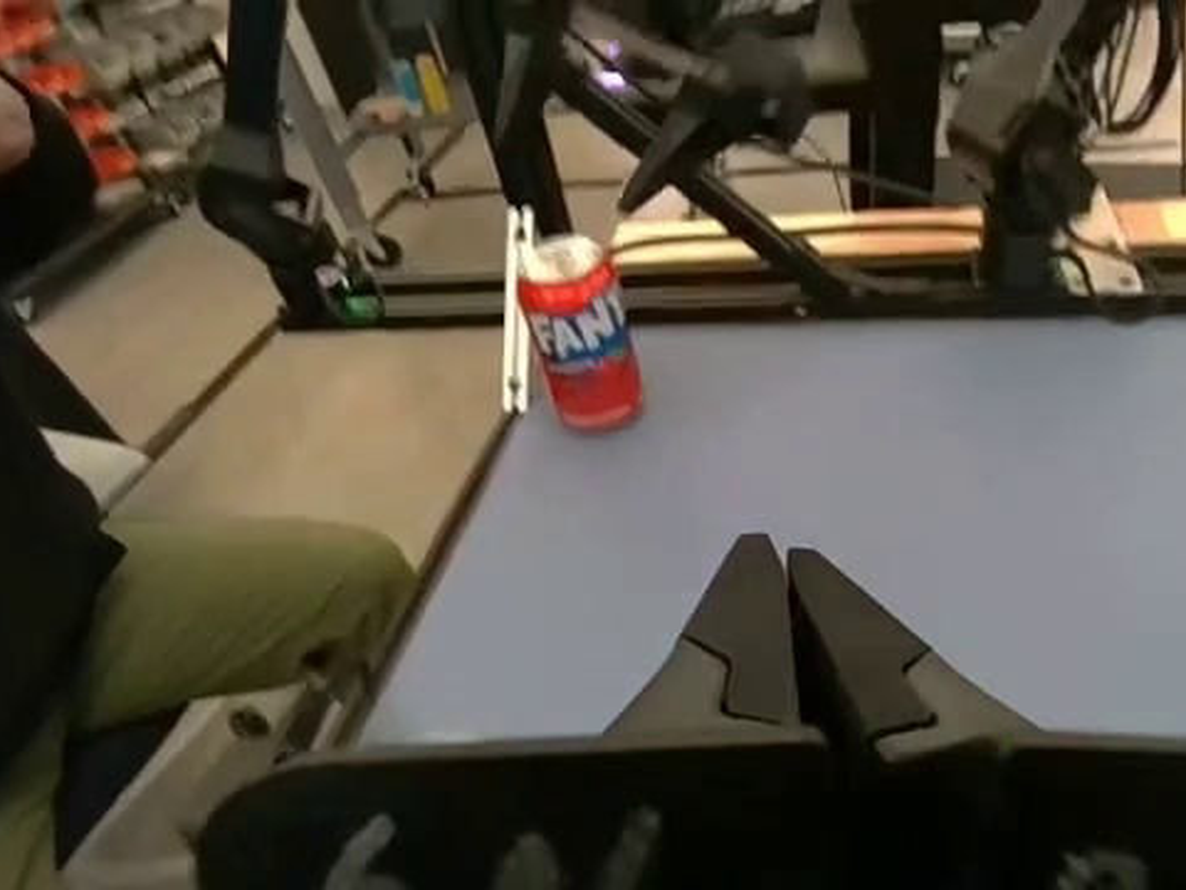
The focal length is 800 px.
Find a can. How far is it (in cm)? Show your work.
Location: (571, 307)
Edge pixels: (556, 238), (603, 428)
Apparent size = sqrt((603 - 556)**2 + (428 - 238)**2) = 196 px
True size ~ 13.0 cm
Depth = focal length * true size / apparent size = 800 * 13.0 / 196 = 53.1 cm
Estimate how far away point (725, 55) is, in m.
0.37
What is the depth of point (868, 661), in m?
0.07
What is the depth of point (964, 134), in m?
0.55
